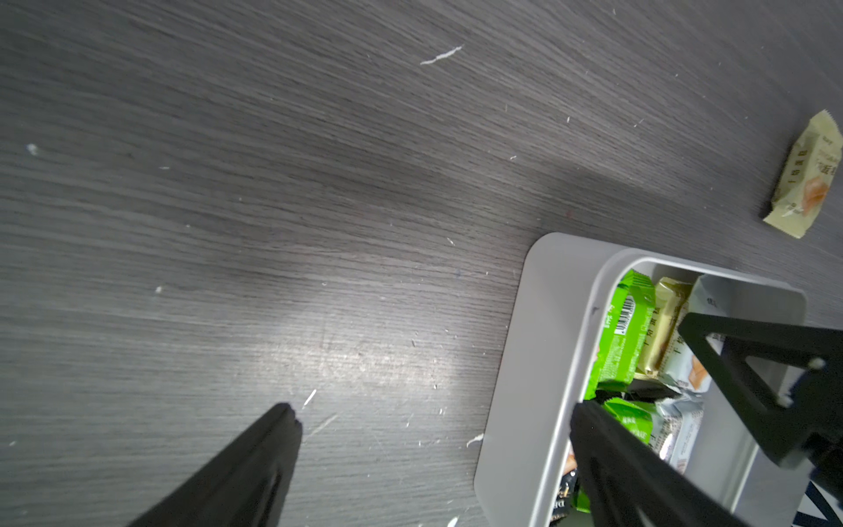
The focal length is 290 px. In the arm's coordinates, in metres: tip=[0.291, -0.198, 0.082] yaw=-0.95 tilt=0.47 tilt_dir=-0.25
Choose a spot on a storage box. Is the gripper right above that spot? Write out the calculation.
Storage box: at (575, 268)
Going straight down, the gripper lands at: (378, 336)
Offset right in the image ~ 0.089 m
Offset up in the image ~ 0.036 m
Image right, in the arm's axes = (cos(yaw), sin(yaw)) = (cos(-0.95), sin(-0.95)) = (0.582, -0.813)
Image up, in the arm's axes = (-sin(yaw), cos(yaw)) = (0.813, 0.582)
Move = offset right * image right + offset up * image up = 0.089 * (0.582, -0.813) + 0.036 * (0.813, 0.582) = (0.081, -0.051) m
Target = tip + move = (0.291, -0.198) + (0.081, -0.051) = (0.372, -0.249) m
Length of the move = sqrt(0.081**2 + (-0.051)**2) = 0.096 m
Lined up (within 0.02 m)? 0.096 >= 0.02, so no
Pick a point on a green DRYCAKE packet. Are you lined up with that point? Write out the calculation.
Green DRYCAKE packet: at (633, 299)
Going straight down, the gripper lands at: (378, 336)
Offset right in the image ~ 0.163 m
Offset up in the image ~ 0.008 m
Image right, in the arm's axes = (cos(yaw), sin(yaw)) = (cos(-0.95), sin(-0.95)) = (0.582, -0.813)
Image up, in the arm's axes = (-sin(yaw), cos(yaw)) = (0.813, 0.582)
Move = offset right * image right + offset up * image up = 0.163 * (0.582, -0.813) + 0.008 * (0.813, 0.582) = (0.101, -0.128) m
Target = tip + move = (0.291, -0.198) + (0.101, -0.128) = (0.392, -0.326) m
Length of the move = sqrt(0.101**2 + (-0.128)**2) = 0.163 m
Lined up (within 0.02 m)? 0.163 >= 0.02, so no
